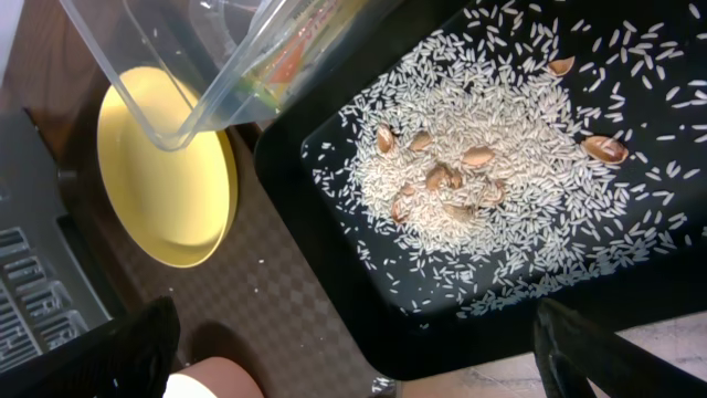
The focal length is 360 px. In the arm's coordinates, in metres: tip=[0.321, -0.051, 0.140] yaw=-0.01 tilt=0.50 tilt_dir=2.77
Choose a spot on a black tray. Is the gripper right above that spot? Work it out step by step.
Black tray: pixel (654, 292)
Going straight down, the gripper lands at: (460, 201)
Error right in the picture: about 0.098 m
Error up in the picture: about -0.031 m
Picture right, in the arm's axes = (cos(yaw), sin(yaw)) = (cos(-0.01), sin(-0.01)) = (1.000, -0.010)
Picture up, in the arm's axes = (-sin(yaw), cos(yaw)) = (0.010, 1.000)
Move = error right * picture right + error up * picture up = 0.098 * (1.000, -0.010) + (-0.031) * (0.010, 1.000) = (0.098, -0.032) m
Goal = tip + move = (0.321, -0.051) + (0.098, -0.032) = (0.419, -0.083) m
Distance to move = sqrt(0.098^2 + (-0.032)^2) = 0.103 m
Lined up (within 0.02 m)? 0.103 >= 0.02, so no
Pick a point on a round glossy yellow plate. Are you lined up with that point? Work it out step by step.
Round glossy yellow plate: pixel (172, 188)
Going straight down, the gripper lands at: (460, 201)
Error right in the picture: about -0.275 m
Error up in the picture: about -0.023 m, ignoring height (the point only appears above the landing spot because of the viewpoint)
Picture right, in the arm's axes = (cos(yaw), sin(yaw)) = (cos(-0.01), sin(-0.01)) = (1.000, -0.010)
Picture up, in the arm's axes = (-sin(yaw), cos(yaw)) = (0.010, 1.000)
Move = error right * picture right + error up * picture up = -0.275 * (1.000, -0.010) + (-0.023) * (0.010, 1.000) = (-0.275, -0.020) m
Goal = tip + move = (0.321, -0.051) + (-0.275, -0.020) = (0.046, -0.071) m
Distance to move = sqrt((-0.275)^2 + (-0.020)^2) = 0.276 m
Lined up (within 0.02 m)? 0.276 >= 0.02, so no
